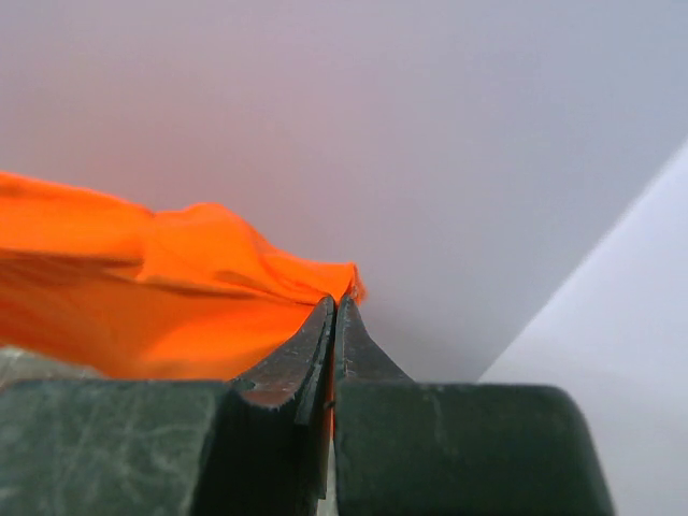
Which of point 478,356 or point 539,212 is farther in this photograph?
point 478,356

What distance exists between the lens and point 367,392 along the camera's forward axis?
34 millimetres

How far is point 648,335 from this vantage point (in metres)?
0.348

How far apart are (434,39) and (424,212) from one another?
172mm

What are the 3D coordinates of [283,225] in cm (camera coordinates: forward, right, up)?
(48.7, -7.9, 3.5)

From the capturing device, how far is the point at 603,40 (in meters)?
0.311

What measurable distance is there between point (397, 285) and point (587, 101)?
28.6cm

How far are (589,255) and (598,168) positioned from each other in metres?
0.109

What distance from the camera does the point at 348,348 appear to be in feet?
0.316

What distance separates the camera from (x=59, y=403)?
3.3cm

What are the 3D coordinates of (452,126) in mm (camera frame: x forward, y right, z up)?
(376, 89, 115)

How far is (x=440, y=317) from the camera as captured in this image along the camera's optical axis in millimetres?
568

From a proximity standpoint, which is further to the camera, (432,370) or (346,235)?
(432,370)

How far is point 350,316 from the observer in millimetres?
123

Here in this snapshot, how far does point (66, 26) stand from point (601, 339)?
0.560 metres

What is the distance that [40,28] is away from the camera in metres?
0.362

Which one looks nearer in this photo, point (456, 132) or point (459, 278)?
point (456, 132)
